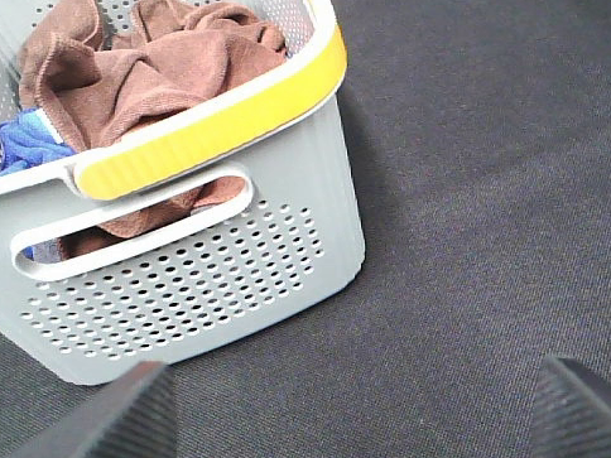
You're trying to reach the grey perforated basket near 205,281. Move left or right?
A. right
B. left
B

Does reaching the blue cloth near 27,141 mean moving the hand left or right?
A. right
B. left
B

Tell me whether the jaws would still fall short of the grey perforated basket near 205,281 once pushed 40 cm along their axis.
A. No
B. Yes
A

